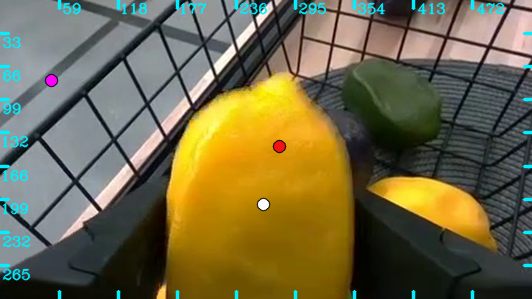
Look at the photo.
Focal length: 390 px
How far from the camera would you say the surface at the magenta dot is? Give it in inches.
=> 61.0 in
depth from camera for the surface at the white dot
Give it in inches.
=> 3.1 in
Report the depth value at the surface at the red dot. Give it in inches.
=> 3.2 in
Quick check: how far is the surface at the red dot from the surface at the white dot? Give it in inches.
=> 0.5 in
